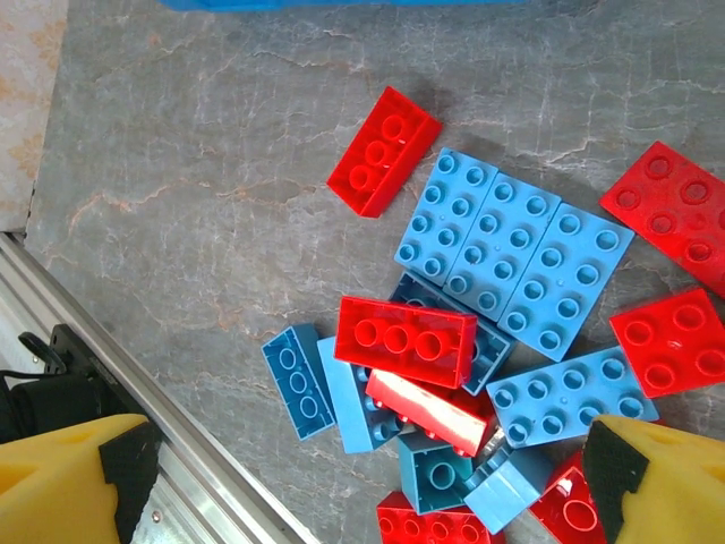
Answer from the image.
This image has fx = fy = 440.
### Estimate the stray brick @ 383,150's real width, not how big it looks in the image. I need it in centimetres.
3.7 cm

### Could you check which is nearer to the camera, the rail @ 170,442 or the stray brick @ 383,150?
the stray brick

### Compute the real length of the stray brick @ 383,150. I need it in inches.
2.5 in

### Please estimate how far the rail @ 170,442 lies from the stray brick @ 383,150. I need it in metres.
0.310 m

